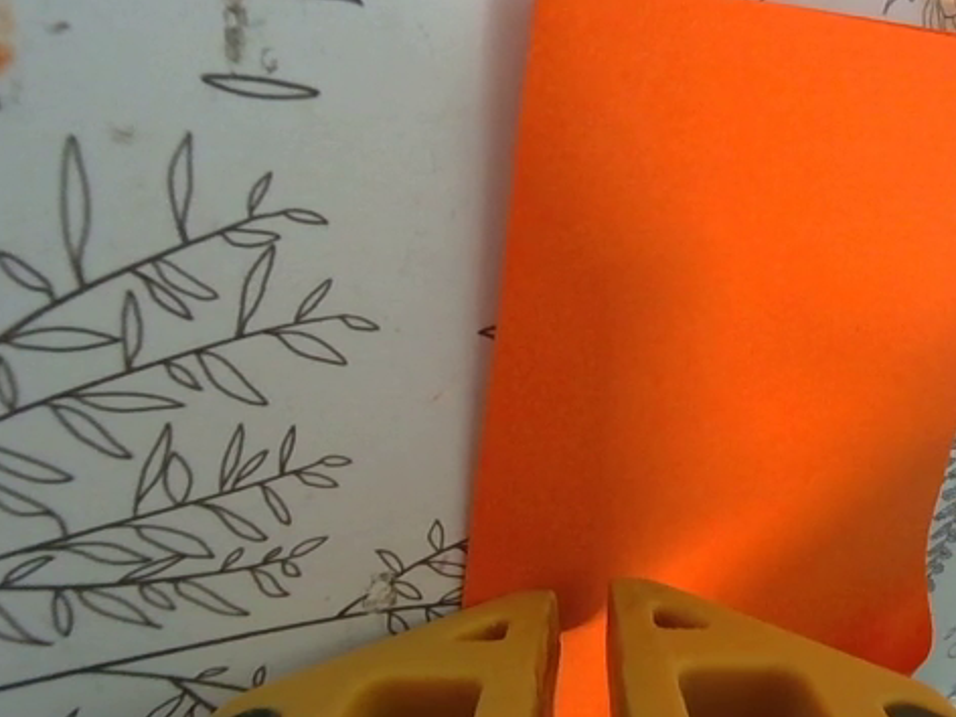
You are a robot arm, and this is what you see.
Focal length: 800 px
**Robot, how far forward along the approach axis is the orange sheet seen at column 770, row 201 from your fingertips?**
17 mm

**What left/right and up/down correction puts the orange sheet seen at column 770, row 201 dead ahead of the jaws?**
right by 21 mm, then up by 46 mm

